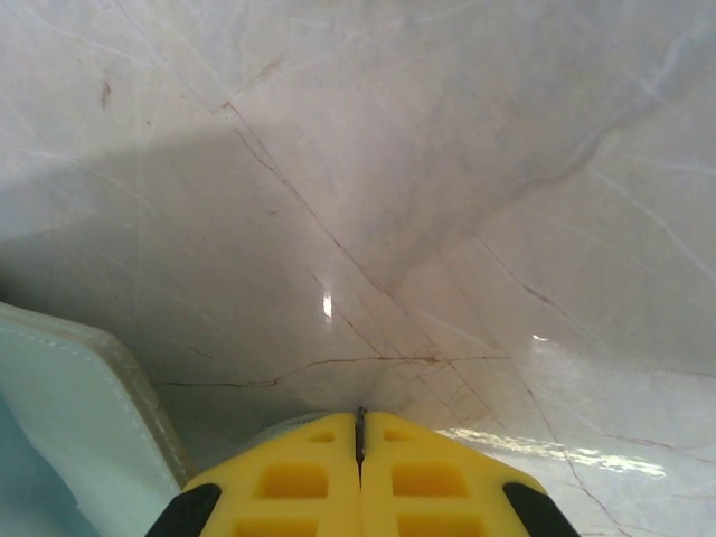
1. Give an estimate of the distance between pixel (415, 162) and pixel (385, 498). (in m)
approx. 0.049 metres
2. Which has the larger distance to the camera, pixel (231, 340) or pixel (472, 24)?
pixel (231, 340)
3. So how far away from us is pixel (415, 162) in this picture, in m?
approx. 0.068 metres
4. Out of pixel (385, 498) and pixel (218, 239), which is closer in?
pixel (385, 498)
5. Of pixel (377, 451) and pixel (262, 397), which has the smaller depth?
pixel (377, 451)
